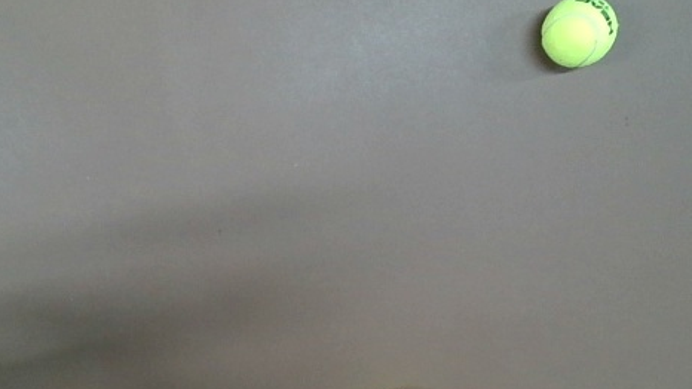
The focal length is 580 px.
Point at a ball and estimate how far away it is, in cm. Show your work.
Pixel: (578, 30)
Edges: (555, 6), (604, 55)
Span in the image = sqrt((604 - 555)^2 + (55 - 6)^2) = 69 px
Actual span: about 6.5 cm
Depth = focal length * actual span / span in the image = 580 * 6.5 / 69 = 54.6 cm
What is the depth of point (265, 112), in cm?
59.9
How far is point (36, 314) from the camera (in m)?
0.652
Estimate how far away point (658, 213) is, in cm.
61.3
